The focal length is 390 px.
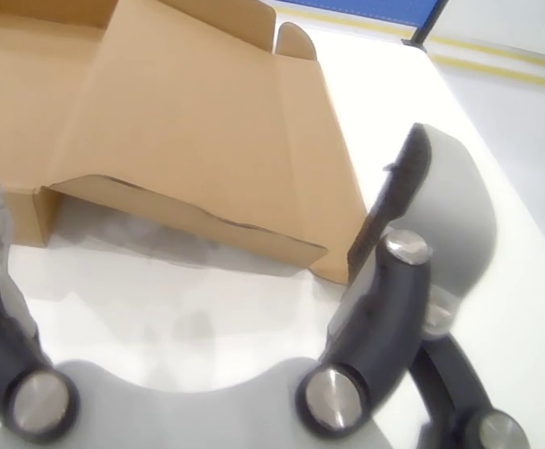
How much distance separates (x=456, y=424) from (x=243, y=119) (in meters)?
0.32

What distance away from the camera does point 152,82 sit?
1.059 feet

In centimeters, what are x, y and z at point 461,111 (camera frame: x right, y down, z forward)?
(24.8, -15.0, 53.9)

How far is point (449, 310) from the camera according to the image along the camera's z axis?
8.5cm

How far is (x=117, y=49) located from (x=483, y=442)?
1.175ft

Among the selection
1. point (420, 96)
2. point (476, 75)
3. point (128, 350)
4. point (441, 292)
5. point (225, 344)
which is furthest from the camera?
point (476, 75)

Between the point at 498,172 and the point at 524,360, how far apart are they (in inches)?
8.54

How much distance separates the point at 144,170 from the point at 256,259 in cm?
11.3

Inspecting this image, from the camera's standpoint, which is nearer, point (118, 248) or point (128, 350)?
point (128, 350)

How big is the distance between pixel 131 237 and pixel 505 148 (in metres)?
2.33

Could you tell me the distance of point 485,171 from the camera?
0.47 m

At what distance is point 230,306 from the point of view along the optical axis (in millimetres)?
293

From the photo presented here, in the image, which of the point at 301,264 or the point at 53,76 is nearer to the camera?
the point at 301,264

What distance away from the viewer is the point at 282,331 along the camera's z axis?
0.30m

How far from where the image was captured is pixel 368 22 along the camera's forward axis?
8.036ft

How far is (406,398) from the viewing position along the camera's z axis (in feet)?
0.98

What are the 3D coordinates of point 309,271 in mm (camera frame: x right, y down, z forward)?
(26, 36, 328)

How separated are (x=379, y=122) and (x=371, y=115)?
13 millimetres

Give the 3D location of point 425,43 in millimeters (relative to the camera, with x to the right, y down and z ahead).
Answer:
(1041, -1209, 2623)

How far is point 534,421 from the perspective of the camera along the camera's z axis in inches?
12.61

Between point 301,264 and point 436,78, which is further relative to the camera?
point 436,78

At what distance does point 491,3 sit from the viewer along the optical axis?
8.136 ft

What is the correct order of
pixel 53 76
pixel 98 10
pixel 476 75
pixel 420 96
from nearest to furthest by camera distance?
pixel 53 76
pixel 98 10
pixel 420 96
pixel 476 75
